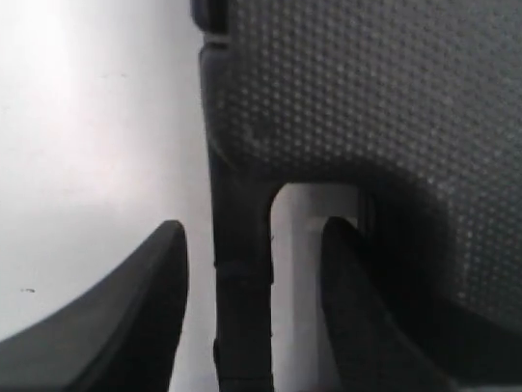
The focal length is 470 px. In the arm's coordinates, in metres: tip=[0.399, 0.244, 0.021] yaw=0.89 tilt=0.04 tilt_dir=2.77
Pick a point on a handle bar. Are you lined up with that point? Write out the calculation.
Handle bar: pixel (240, 257)
Where the gripper would land: (253, 279)
Gap right in the picture ≈ -0.003 m
Gap up in the picture ≈ 0.007 m
Picture right, in the arm's axes = (cos(yaw), sin(yaw)) = (cos(0.89), sin(0.89)) = (0.629, 0.777)
Picture up, in the arm's axes = (-sin(yaw), cos(yaw)) = (-0.777, 0.629)
Move = gap right × picture right + gap up × picture up = -0.003 × (0.629, 0.777) + 0.007 × (-0.777, 0.629) = (-0.007, 0.002) m
New position = tip + move = (0.399, 0.244) + (-0.007, 0.002) = (0.392, 0.246) m
Length of the move = √((-0.007)² + 0.002²) = 0.007 m
Lined up (within 0.02 m)? 0.007 < 0.02, so yes
